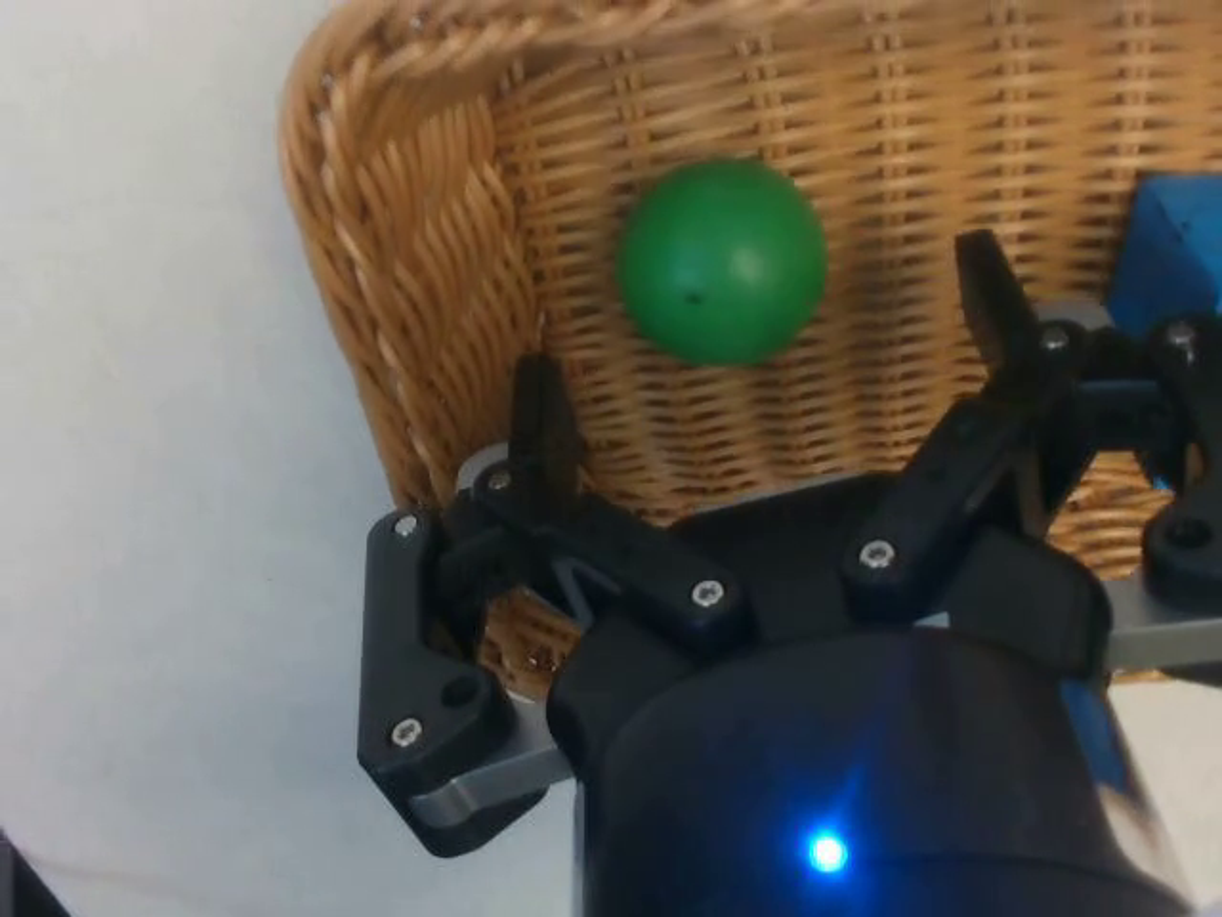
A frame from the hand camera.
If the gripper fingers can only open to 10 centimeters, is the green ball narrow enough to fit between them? yes
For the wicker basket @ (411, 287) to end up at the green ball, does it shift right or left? right
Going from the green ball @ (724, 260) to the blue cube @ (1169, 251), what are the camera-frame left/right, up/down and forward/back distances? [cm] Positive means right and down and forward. (9.2, -0.2, 0.0)
